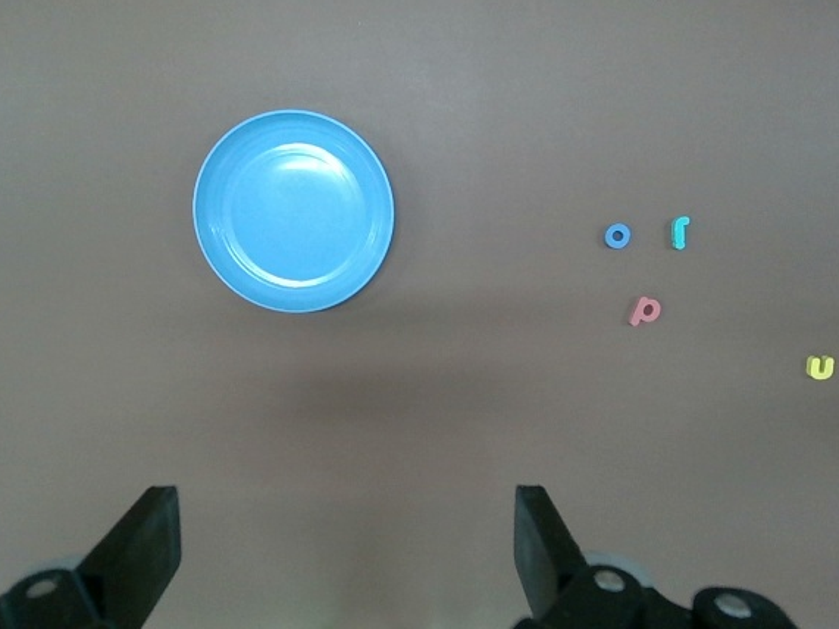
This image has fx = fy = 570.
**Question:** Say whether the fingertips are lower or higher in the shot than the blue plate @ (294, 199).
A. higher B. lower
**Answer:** B.

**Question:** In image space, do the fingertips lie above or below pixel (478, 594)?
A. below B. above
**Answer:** B.

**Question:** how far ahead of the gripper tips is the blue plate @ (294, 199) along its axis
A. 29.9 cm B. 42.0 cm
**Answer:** B.

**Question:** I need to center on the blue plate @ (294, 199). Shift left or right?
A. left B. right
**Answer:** A.

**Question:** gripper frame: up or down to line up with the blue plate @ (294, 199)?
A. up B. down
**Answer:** A.

